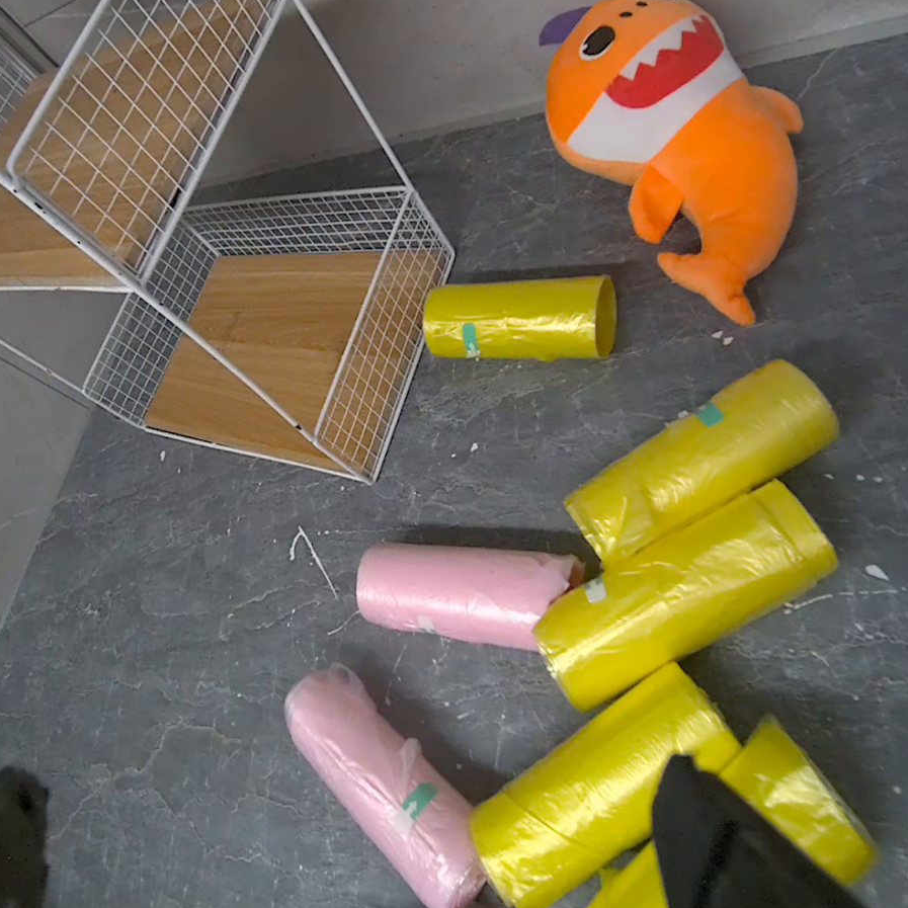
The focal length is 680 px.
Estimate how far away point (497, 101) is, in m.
0.617
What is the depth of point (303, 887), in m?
0.423
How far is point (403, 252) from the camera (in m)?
0.591
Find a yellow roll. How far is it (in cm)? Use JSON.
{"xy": [760, 427], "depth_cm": 35.0}
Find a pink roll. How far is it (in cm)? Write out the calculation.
Pixel: (410, 811)
Edge pixels: (355, 819), (425, 760)
Apparent size = sqrt((425 - 355)**2 + (819 - 760)**2) = 92 px
True size ~ 5.0 cm
Distance from the camera = focal length * true size / apparent size = 680 * 5.0 / 92 = 37.0 cm
